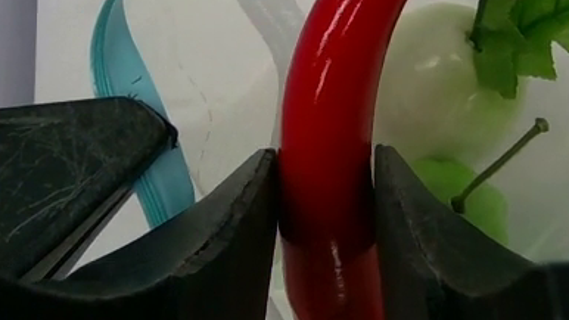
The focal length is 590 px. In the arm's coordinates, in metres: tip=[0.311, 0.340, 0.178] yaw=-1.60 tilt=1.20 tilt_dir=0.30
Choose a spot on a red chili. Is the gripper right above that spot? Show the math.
Red chili: at (329, 235)
Going straight down, the gripper lands at: (326, 163)
Gap right in the picture: about 0.010 m
Gap up in the picture: about -0.018 m
Picture right, in the arm's axes = (cos(yaw), sin(yaw)) = (cos(-1.60), sin(-1.60)) = (-0.029, -1.000)
Picture up, in the arm's axes = (-sin(yaw), cos(yaw)) = (1.000, -0.029)
Move = gap right * picture right + gap up * picture up = 0.010 * (-0.029, -1.000) + (-0.018) * (1.000, -0.029) = (-0.018, -0.009) m
Goal = tip + move = (0.311, 0.340) + (-0.018, -0.009) = (0.293, 0.331) m
Distance to move = sqrt((-0.018)^2 + (-0.009)^2) = 0.02012 m
Lined up (within 0.02 m)? 0.02012 >= 0.02, so no
